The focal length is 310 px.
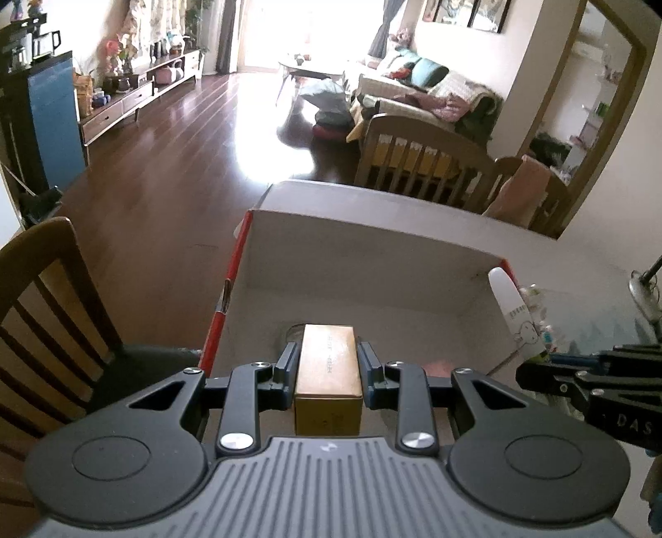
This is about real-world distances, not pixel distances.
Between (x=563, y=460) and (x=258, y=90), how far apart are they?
13.194 ft

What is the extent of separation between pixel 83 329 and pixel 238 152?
5.341ft

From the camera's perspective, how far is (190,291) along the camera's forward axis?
4.072ft

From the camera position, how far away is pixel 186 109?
255.9cm

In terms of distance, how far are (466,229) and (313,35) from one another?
176.27 inches

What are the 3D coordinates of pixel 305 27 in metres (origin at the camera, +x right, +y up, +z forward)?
(-0.314, 3.538, 3.350)

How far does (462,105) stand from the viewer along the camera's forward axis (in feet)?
5.403

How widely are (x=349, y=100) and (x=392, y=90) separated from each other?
422 mm

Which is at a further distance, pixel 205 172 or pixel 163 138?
pixel 163 138

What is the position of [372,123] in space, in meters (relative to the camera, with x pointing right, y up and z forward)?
(0.142, 0.470, 0.872)

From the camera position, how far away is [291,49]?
3.609m

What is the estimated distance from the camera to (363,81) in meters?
2.209

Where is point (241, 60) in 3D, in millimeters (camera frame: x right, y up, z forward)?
(-1295, 3249, 3724)

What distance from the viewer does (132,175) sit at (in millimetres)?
1686

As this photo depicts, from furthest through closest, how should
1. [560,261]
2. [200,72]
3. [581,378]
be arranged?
[200,72]
[560,261]
[581,378]

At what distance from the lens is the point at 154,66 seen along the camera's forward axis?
2.170m

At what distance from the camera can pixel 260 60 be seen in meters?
3.739

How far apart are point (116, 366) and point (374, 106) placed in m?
1.901

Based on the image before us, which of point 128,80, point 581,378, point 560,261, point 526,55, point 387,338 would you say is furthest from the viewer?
point 128,80

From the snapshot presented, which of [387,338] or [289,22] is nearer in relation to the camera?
[387,338]

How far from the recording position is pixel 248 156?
6.787 ft

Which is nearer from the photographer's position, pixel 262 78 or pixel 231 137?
pixel 231 137

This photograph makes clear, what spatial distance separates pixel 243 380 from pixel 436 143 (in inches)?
39.77
